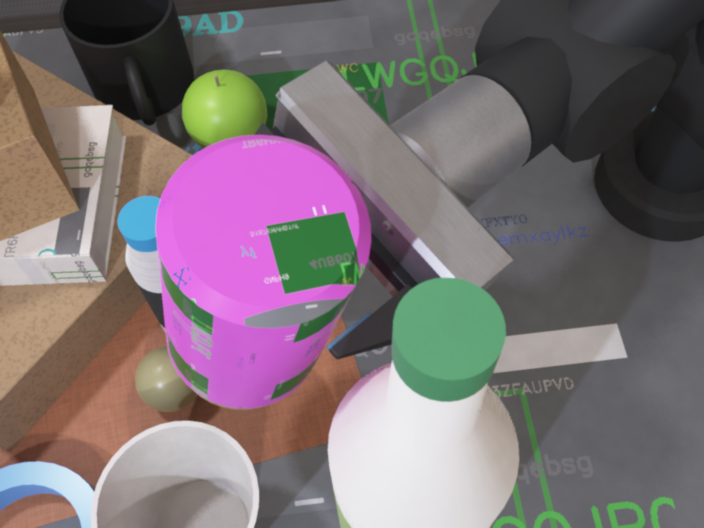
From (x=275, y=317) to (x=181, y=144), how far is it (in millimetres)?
381

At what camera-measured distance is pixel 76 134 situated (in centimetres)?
51.0

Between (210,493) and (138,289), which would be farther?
(138,289)

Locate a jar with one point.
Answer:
(257, 265)

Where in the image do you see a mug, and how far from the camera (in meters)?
(133, 58), 0.566 meters

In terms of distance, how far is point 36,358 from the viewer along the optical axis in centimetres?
46.8

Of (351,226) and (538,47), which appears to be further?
(538,47)

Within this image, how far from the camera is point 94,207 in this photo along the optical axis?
48.1cm

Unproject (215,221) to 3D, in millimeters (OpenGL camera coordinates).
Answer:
(-50, 15, -277)

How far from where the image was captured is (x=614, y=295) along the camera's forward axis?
540 mm

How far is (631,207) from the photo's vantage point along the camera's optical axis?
21.43 inches

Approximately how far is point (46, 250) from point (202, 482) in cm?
17.4

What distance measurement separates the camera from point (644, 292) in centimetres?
54.1

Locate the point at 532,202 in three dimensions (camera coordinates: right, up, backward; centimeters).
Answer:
(13.8, 4.7, -58.1)

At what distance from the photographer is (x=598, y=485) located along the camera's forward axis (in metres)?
0.476

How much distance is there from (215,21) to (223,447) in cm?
41.2

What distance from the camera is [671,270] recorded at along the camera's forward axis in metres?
0.549

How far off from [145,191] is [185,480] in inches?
7.81
